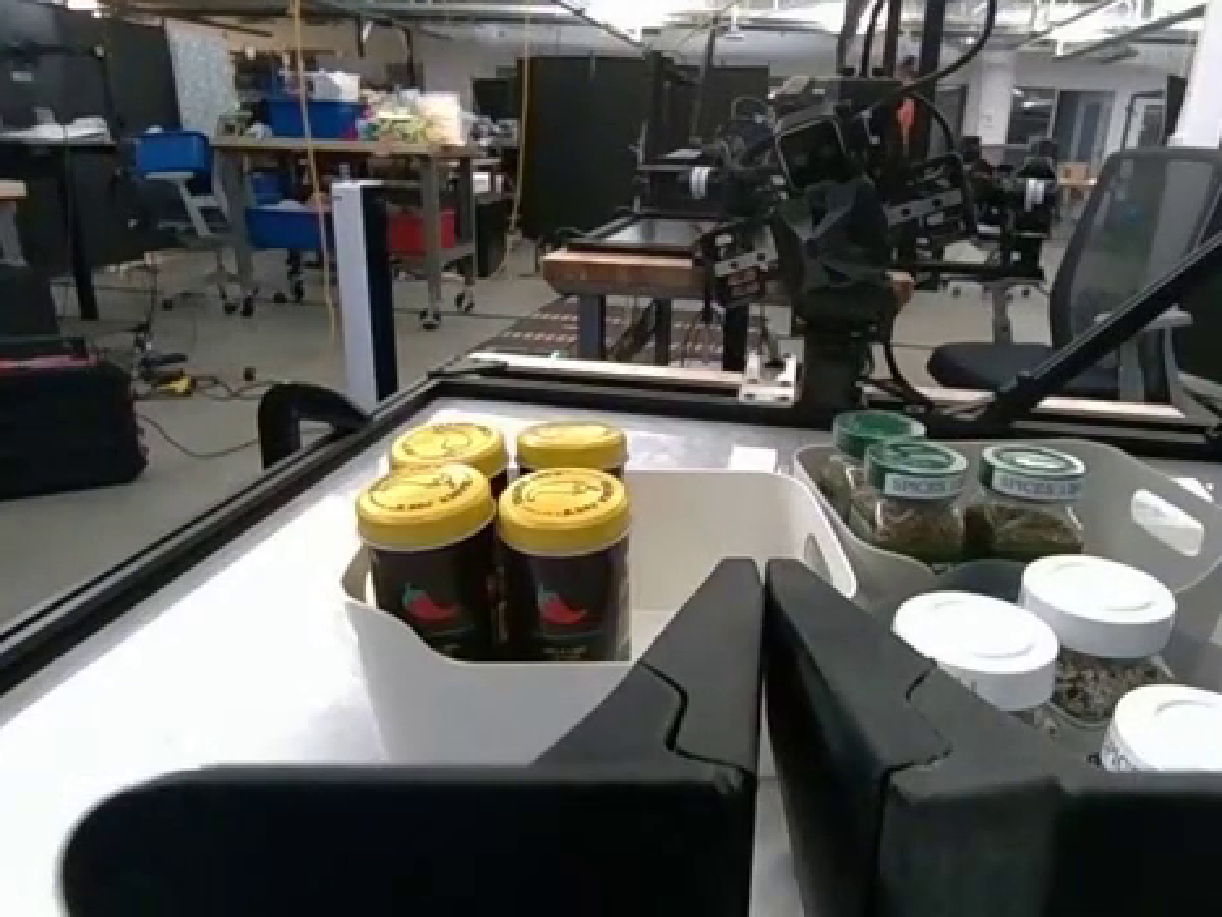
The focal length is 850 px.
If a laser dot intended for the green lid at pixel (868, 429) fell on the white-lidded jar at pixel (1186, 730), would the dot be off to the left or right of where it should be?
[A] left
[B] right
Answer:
B
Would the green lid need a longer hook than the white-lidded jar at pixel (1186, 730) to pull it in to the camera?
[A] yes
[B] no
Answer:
A
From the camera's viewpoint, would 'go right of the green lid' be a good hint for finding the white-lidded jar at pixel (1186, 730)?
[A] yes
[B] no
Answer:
A
